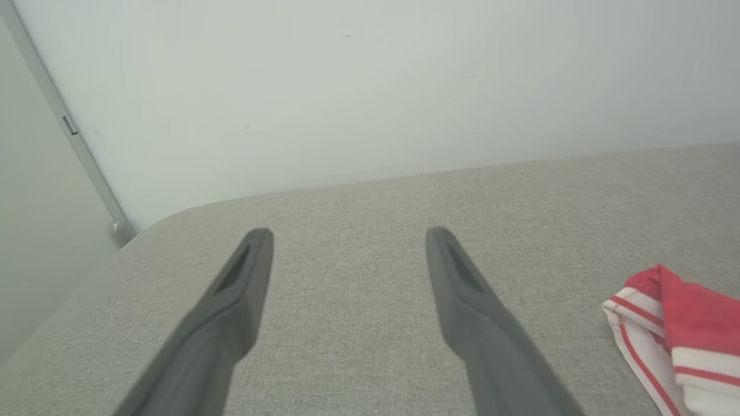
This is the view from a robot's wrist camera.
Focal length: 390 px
Estimate the real-world distance between the surface at (721, 267) and the surface at (187, 89). Tell me briefly.
Approximately 29.3 inches.

how far apart the surface at (539, 6) and the surface at (80, 13)
Answer in a sentence.
The distance is about 29.0 inches.

Which object, the surface at (182, 415) or the surface at (539, 6), has more distance to the camera? Tell me briefly.
The surface at (539, 6).

Tell me how far into the scene the surface at (80, 13) sits, measured from the camera. Answer in a sentence.
It's roughly 25.0 inches from the lens.

What's the camera-distance offset of the surface at (187, 89) beyond the surface at (418, 317)? Tell me briefly.
Estimated 16.2 inches.

